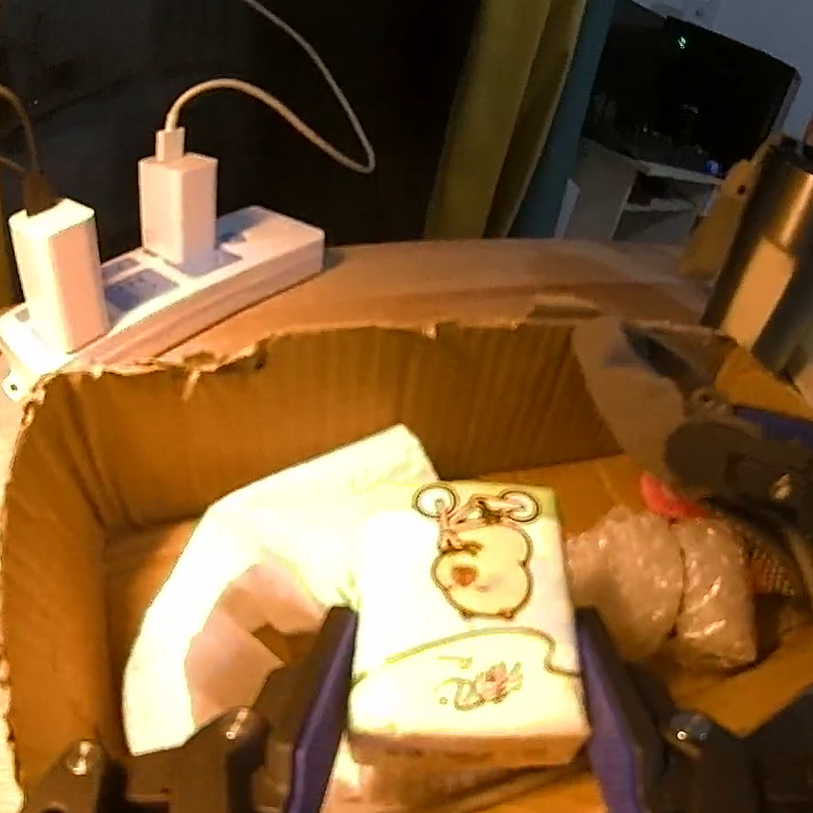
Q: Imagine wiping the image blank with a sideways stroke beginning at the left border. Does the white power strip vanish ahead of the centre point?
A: yes
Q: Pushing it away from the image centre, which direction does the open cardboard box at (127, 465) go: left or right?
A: left
